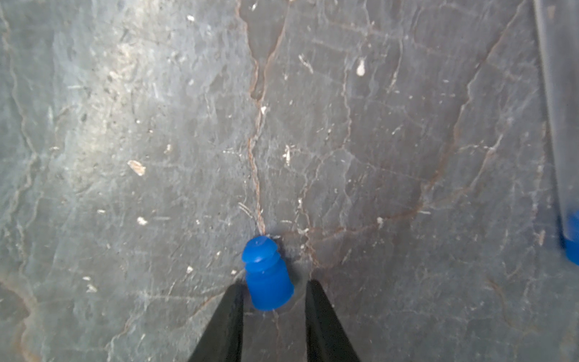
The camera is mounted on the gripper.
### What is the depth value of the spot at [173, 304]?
9.8 cm

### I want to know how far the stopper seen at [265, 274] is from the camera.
9.1 cm

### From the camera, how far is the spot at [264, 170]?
9.3 cm

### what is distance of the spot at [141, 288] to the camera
9.4 cm

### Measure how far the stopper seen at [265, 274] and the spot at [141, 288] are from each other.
5.0 cm

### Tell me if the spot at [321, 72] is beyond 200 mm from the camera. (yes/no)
no

